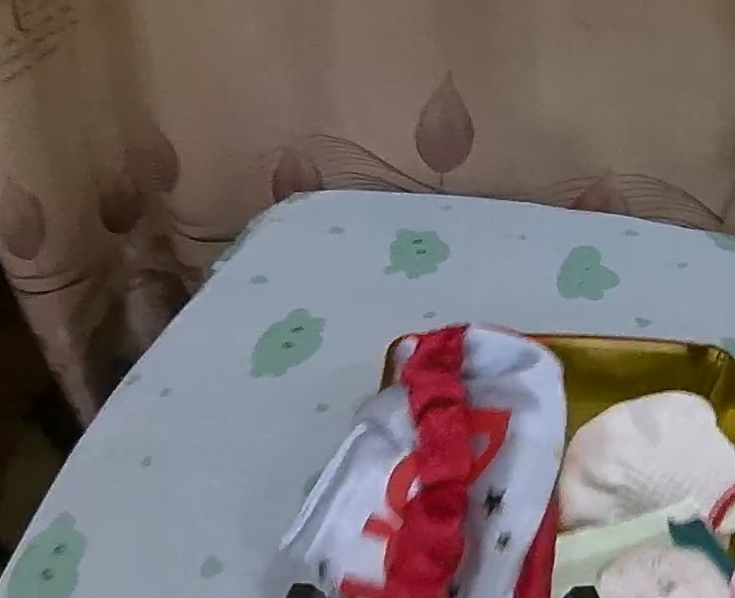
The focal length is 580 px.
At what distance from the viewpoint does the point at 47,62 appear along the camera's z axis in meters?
0.464

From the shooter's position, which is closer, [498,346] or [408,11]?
[498,346]

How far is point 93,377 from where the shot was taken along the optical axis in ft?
2.147

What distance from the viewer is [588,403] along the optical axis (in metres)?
0.281

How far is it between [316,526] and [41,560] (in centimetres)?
17.7

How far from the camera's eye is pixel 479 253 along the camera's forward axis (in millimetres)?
424

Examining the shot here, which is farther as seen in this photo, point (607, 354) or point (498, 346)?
point (607, 354)

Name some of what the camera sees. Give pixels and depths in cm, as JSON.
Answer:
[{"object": "red-and-white garment", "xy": [441, 510], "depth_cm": 16.8}, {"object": "cloud-print tablecloth", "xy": [225, 510], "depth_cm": 25.9}, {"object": "white knitted sock", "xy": [648, 453], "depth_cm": 21.7}]

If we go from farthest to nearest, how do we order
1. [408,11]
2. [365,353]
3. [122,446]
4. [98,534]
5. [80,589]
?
1. [408,11]
2. [365,353]
3. [122,446]
4. [98,534]
5. [80,589]

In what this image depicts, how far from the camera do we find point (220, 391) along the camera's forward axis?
330mm

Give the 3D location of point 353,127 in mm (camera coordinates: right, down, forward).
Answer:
(-16, -156, 507)

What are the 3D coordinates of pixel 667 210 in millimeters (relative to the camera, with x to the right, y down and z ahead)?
(251, -88, 445)

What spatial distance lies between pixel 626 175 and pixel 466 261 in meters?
0.164

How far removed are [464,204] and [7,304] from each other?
2.050ft

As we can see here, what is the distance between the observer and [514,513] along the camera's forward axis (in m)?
0.153

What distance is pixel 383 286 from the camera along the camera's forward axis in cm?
40.0

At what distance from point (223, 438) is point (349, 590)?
15.7 centimetres

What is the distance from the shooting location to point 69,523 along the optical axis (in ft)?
0.853
